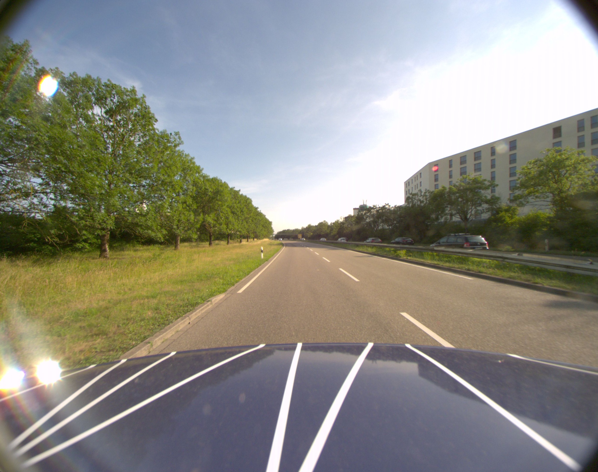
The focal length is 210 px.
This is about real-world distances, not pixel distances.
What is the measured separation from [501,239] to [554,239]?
19.0 ft

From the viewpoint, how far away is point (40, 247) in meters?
16.9

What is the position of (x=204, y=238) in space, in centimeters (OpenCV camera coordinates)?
(-2681, 7, 5858)

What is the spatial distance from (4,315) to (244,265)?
8632 millimetres

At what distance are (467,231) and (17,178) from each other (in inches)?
1617

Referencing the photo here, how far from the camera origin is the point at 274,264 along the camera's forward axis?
1375 centimetres

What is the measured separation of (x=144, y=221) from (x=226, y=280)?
1004cm

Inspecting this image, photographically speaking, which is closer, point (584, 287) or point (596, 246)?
point (584, 287)

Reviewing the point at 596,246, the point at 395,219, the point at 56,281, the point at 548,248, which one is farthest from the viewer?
the point at 395,219

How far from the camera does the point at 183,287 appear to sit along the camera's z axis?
735cm

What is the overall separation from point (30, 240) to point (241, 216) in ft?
77.0

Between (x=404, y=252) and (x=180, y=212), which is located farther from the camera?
(x=180, y=212)

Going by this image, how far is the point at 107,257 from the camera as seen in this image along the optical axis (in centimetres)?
1609

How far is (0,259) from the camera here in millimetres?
14531

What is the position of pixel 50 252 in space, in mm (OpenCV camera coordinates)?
(-20484, 1148, 17203)

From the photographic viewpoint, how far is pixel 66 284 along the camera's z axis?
692 cm

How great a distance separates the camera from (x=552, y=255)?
51.2 ft

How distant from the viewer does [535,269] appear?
277 inches

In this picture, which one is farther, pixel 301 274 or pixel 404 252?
pixel 404 252

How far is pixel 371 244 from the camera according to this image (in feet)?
79.2

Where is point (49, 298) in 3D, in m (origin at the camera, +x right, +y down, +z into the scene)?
(-7.47, 1.79, 6.24)

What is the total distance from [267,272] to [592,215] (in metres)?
23.7

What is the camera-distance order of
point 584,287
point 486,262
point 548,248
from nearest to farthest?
point 584,287 → point 486,262 → point 548,248
